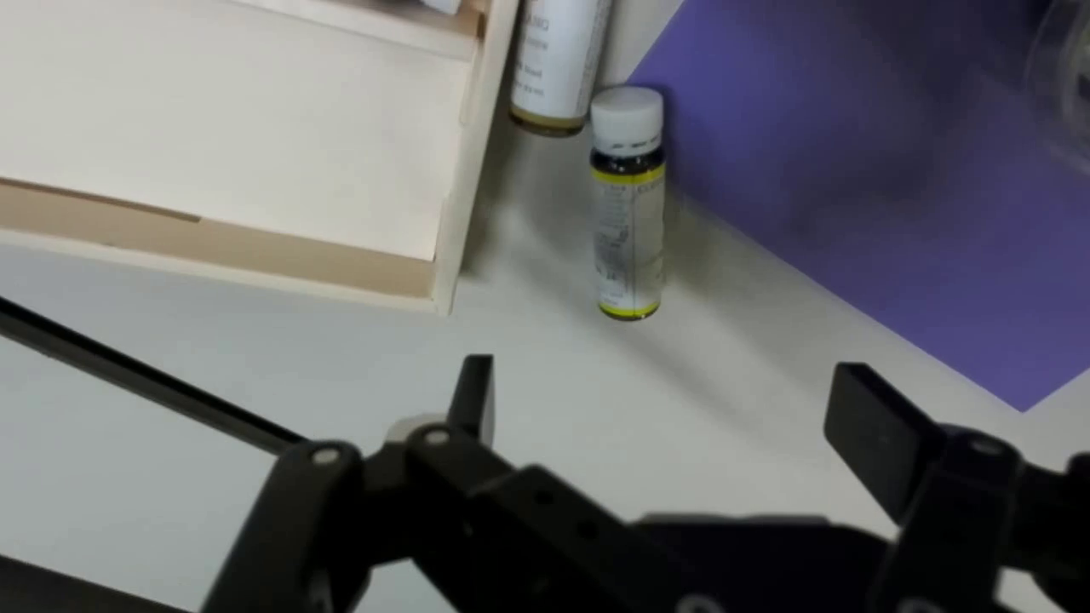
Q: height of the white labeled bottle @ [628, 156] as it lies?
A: It stands 23 mm high.
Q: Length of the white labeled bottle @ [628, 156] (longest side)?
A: Roughly 80 mm at its longest.
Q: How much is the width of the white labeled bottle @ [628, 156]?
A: Probably around 23 mm.
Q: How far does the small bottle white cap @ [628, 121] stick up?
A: It's 22 mm tall.
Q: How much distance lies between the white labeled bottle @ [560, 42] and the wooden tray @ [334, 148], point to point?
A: 82 mm or so.
